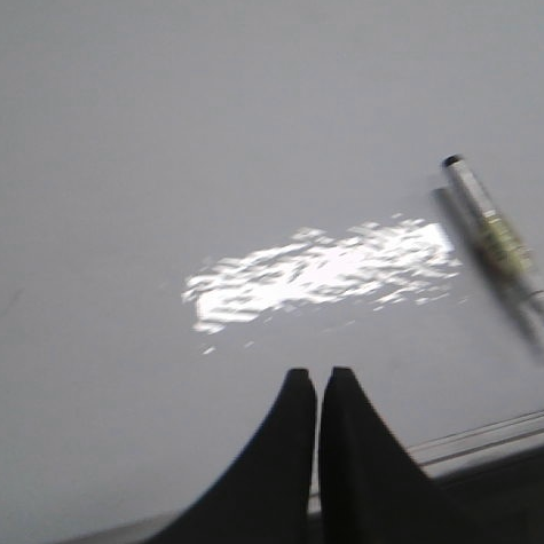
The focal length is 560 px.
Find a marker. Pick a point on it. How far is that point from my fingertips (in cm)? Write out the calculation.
Where the fingertips would meet: at (316, 409), depth ≈ 11.6 cm
Marker: at (499, 243), depth ≈ 34.2 cm
Ahead = object depth − fingertip depth = 34.2 − 11.6 = 22.6 cm
Right of the fingertips ≈ 11.0 cm
Down from the fingertips ≈ -3.6 cm
Total distance = √(ahead² + right² + down²) = √(22.6² + 11.0² + (-3.6)²) = 25.4 cm
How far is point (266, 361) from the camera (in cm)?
30.6
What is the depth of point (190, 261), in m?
0.328
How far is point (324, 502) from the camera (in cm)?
10.0
